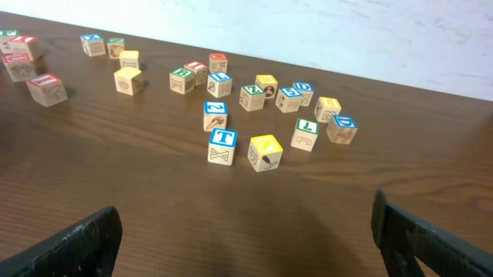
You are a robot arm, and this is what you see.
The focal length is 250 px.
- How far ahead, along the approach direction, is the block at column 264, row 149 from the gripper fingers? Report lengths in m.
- 0.181 meters.
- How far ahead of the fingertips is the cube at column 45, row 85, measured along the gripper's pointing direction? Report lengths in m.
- 0.246 meters.
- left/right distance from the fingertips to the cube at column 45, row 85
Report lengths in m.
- Left 0.260 meters.
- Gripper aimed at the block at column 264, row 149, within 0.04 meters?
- No.
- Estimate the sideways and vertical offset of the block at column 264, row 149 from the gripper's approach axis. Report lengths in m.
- Right 0.022 meters; down 0.060 meters.
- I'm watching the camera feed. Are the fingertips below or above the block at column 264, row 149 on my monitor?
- Below.
